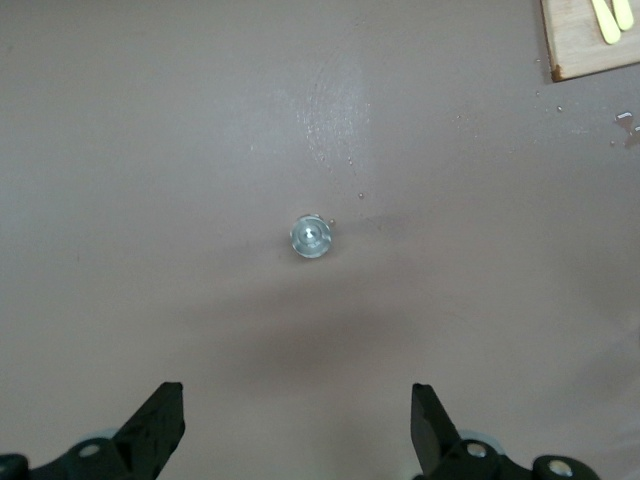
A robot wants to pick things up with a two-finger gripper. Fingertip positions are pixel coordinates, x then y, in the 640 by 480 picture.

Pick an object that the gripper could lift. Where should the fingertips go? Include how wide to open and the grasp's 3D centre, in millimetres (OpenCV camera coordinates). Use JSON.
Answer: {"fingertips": [[284, 242], [335, 226]], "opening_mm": 68, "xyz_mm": [-16, -12, 489]}

